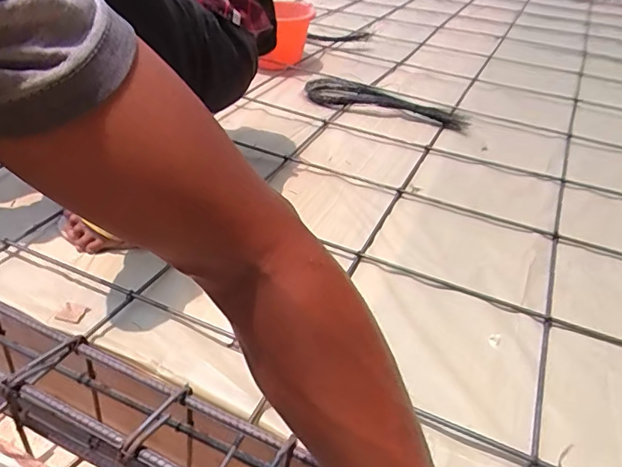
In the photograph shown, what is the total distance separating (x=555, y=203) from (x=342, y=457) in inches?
31.14

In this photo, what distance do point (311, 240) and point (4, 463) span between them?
462 mm

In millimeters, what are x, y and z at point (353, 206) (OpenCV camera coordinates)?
(77, -49, 853)

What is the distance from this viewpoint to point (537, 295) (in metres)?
0.700

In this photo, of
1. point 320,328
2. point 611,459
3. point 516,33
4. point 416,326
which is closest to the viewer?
point 320,328

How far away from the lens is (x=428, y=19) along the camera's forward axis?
1915mm

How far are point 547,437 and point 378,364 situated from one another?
39.3 centimetres

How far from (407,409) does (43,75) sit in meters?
0.242

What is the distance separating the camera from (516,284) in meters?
0.711

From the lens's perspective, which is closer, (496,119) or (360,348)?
(360,348)

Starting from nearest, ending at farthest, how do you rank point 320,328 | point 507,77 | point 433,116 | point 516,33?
point 320,328, point 433,116, point 507,77, point 516,33

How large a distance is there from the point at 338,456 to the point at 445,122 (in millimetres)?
991

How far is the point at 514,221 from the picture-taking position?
2.746 ft

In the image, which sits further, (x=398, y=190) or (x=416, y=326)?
(x=398, y=190)

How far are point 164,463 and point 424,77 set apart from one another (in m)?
1.246

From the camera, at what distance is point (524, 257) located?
0.765m

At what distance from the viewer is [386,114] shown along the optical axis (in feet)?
3.836

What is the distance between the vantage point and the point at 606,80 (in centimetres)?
152.4

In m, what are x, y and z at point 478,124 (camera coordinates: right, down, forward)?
(0.400, -0.261, 1.136)

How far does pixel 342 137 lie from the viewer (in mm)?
1075

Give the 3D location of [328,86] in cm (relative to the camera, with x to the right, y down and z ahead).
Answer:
(4.5, -37.7, 121.6)

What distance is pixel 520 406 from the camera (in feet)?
1.863

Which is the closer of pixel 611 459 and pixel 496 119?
pixel 611 459
